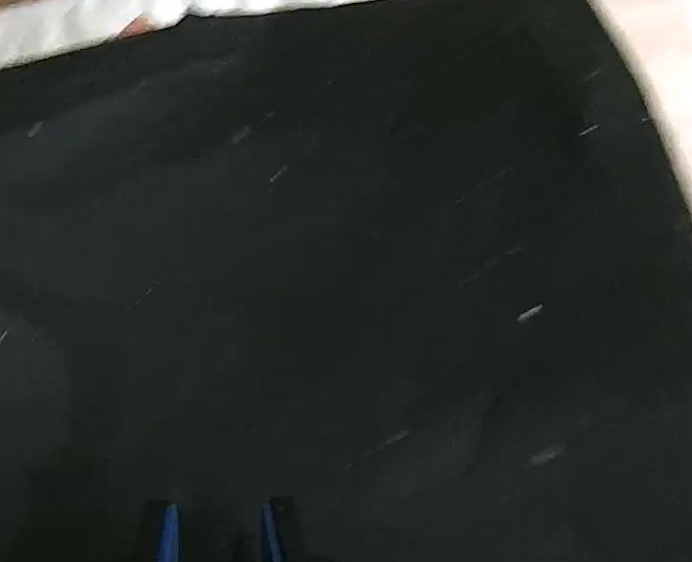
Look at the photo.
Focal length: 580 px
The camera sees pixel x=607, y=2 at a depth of 23 cm.
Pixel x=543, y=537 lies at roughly 13 cm from the camera.
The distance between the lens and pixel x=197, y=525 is 13 cm.
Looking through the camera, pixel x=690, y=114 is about 19 cm away.
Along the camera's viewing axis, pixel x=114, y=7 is 30 cm out.
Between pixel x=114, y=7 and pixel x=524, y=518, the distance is 33 cm.
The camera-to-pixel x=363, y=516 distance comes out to 13 cm.
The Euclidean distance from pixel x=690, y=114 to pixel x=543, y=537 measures 17 cm.
